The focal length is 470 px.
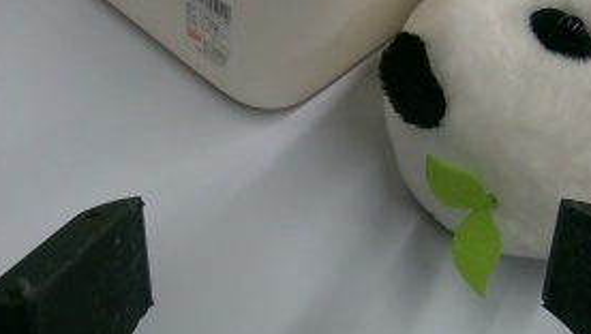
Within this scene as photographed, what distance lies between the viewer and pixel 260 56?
0.687 feet

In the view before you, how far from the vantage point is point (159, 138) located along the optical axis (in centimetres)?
22.5

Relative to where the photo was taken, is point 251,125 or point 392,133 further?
point 251,125

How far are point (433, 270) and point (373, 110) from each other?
9.9 cm

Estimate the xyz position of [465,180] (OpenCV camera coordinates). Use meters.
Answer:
(0.064, 0.005, 0.173)

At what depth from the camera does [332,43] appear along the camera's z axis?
0.220 meters

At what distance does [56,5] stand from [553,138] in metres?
0.258

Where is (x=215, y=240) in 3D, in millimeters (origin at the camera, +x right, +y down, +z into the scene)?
(-34, 32, 199)

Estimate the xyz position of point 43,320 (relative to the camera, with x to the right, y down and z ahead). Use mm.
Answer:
(-34, 21, 62)

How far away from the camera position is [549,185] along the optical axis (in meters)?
0.163

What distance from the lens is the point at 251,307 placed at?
7.31 inches

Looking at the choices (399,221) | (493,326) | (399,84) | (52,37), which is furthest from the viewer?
(52,37)

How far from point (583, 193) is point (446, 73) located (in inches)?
2.56

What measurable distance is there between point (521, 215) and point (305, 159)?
0.104m

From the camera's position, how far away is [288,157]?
234 millimetres

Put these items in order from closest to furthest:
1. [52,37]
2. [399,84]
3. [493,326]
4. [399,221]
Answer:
[399,84]
[493,326]
[399,221]
[52,37]

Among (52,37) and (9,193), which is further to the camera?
(52,37)

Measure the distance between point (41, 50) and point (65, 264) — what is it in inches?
8.34

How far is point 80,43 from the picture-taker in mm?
250

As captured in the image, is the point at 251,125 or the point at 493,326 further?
the point at 251,125

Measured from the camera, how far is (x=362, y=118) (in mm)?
261

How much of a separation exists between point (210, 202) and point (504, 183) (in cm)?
12.3

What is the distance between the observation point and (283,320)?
0.185 meters
